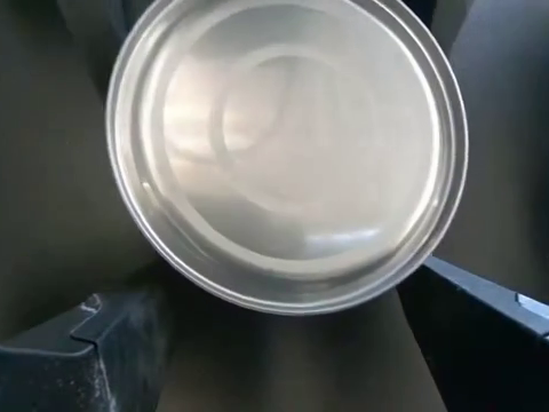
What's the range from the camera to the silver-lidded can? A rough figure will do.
The camera is 4 inches from the silver-lidded can.
